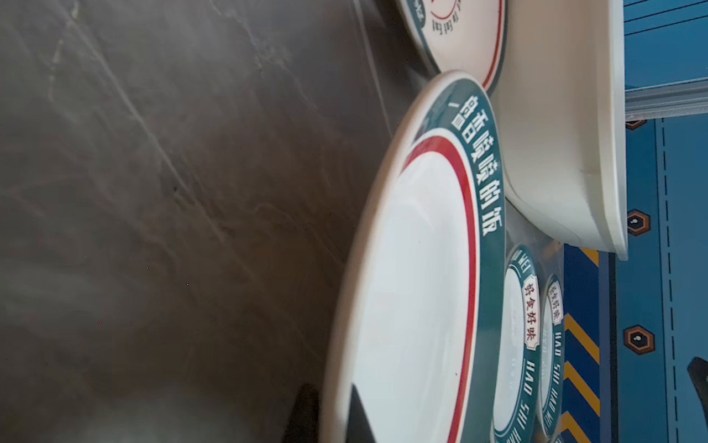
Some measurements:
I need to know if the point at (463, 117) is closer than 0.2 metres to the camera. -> Yep.
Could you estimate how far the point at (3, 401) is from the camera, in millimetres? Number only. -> 74
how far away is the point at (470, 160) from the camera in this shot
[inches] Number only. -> 7.3
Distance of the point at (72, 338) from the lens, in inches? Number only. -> 3.3
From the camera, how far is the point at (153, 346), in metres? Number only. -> 0.099
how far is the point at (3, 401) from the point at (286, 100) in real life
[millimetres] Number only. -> 109
